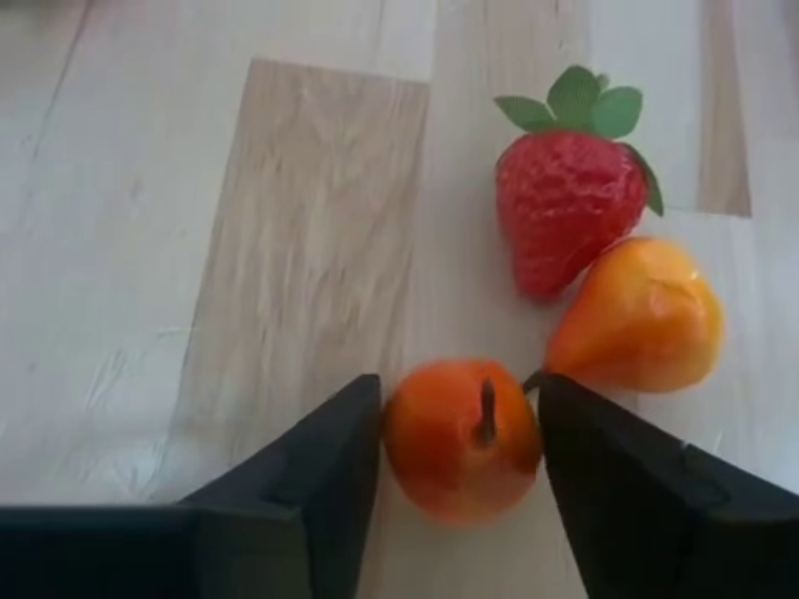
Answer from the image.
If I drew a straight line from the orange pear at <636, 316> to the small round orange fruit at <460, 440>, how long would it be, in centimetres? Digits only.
3.9
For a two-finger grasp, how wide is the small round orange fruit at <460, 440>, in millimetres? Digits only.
28
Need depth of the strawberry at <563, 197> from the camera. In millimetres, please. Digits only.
106
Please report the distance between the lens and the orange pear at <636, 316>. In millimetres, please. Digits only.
97
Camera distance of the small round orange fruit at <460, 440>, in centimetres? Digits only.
9.1
